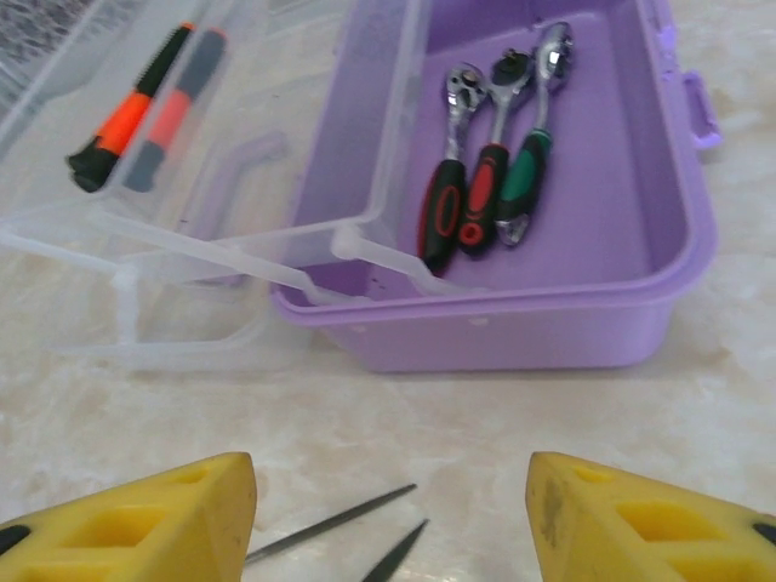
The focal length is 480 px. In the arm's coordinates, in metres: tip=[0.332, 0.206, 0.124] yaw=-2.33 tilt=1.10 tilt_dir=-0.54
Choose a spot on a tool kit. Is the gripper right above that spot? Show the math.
Tool kit: pixel (443, 184)
Spot straight below the gripper: (504, 544)
Error right in the image ≈ -0.004 m
Error up in the image ≈ 0.170 m
Image right, in the arm's axes = (cos(yaw), sin(yaw)) = (cos(-2.33), sin(-2.33)) = (-0.688, -0.725)
Image up, in the arm's axes = (-sin(yaw), cos(yaw)) = (0.725, -0.688)
Move = error right * image right + error up * image up = -0.004 * (-0.688, -0.725) + 0.170 * (0.725, -0.688) = (0.126, -0.114) m
New position = tip + move = (0.332, 0.206) + (0.126, -0.114) = (0.458, 0.092) m
Distance to move = sqrt(0.126^2 + (-0.114)^2) = 0.170 m
Lined up (within 0.02 m)? 0.170 >= 0.02, so no
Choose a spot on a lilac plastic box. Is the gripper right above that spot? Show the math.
Lilac plastic box: pixel (621, 241)
Spot straight below the gripper: (504, 544)
Error right in the image ≈ 0.073 m
Error up in the image ≈ 0.123 m
Image right, in the arm's axes = (cos(yaw), sin(yaw)) = (cos(-2.33), sin(-2.33)) = (-0.688, -0.725)
Image up, in the arm's axes = (-sin(yaw), cos(yaw)) = (0.725, -0.688)
Move = error right * image right + error up * image up = 0.073 * (-0.688, -0.725) + 0.123 * (0.725, -0.688) = (0.039, -0.138) m
New position = tip + move = (0.332, 0.206) + (0.039, -0.138) = (0.371, 0.068) m
Distance to move = sqrt(0.039^2 + (-0.138)^2) = 0.143 m
Lined up (within 0.02 m)? 0.143 >= 0.02, so no
